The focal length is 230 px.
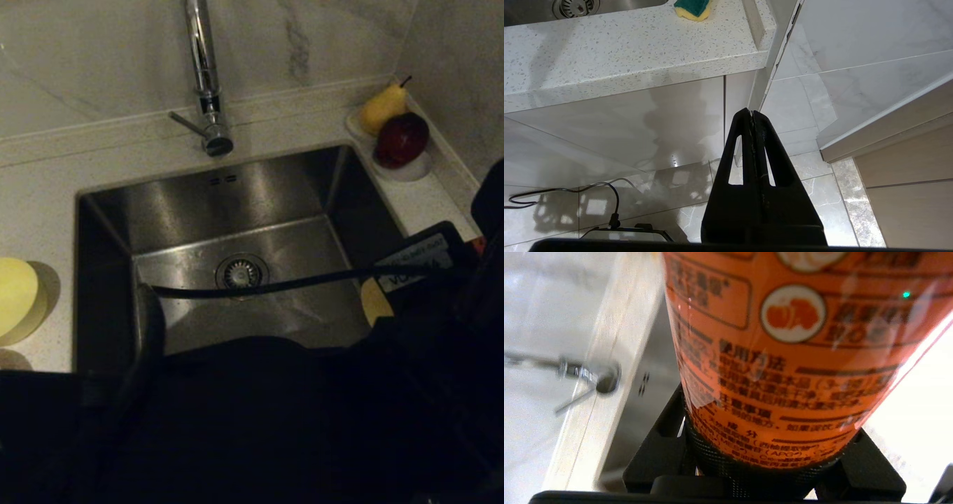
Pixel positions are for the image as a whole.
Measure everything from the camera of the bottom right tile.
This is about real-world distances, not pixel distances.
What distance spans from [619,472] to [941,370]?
0.633 meters

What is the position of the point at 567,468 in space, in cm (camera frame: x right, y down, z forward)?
(-39.8, 21.6, 55.0)

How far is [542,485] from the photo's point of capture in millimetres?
525

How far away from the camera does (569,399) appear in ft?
1.626

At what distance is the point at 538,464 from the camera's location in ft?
1.643

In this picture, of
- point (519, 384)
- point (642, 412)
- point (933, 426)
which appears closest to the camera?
point (933, 426)

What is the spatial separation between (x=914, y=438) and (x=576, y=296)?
57.8 cm

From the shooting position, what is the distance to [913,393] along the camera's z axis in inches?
9.97

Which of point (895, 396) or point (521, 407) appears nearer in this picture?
point (895, 396)

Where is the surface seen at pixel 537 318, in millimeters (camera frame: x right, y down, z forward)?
(-340, -110, 397)

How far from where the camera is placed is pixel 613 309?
486 millimetres

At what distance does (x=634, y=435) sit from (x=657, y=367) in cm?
17.9

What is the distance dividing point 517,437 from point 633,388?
238 mm

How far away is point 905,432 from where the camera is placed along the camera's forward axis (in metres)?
0.250

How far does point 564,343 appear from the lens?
44.4 centimetres

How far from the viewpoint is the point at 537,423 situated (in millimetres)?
466

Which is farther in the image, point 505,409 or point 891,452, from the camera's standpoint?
point 505,409
